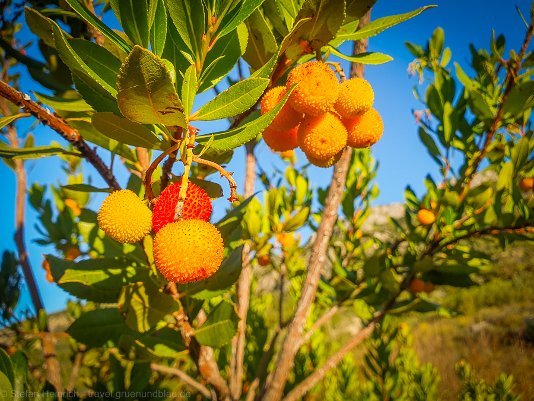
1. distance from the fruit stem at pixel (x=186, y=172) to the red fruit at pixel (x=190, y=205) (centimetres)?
1.7 centimetres
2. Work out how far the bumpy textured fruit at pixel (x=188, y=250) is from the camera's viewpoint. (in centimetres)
10.8 centimetres
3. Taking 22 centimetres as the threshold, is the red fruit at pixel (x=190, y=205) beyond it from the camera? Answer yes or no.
no
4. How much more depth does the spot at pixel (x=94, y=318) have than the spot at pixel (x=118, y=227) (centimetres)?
3.9 centimetres
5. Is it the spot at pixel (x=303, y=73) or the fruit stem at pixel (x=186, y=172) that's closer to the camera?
the fruit stem at pixel (x=186, y=172)
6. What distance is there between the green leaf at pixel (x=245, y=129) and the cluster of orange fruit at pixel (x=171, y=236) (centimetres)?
4.0 centimetres
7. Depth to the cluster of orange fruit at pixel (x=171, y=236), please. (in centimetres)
10.9 centimetres
